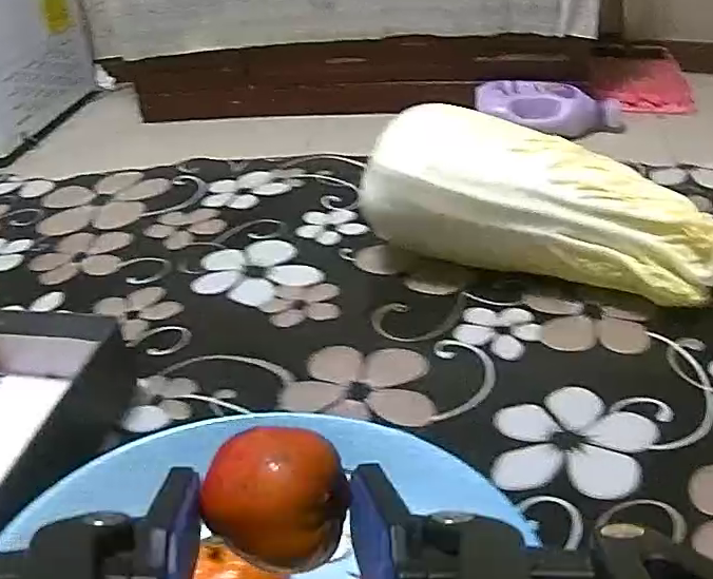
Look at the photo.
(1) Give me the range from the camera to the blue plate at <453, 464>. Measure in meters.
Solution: Roughly 0.278 m from the viewpoint.
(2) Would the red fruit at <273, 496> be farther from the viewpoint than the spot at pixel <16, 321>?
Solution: no
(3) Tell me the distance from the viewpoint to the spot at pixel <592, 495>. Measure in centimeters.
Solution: 30.3 cm, roughly.
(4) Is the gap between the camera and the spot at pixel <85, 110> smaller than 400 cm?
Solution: yes
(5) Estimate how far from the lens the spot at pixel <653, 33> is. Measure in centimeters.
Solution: Depth: 198.8 cm.
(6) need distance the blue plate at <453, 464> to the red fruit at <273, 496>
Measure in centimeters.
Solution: Best guess: 15.7 cm.
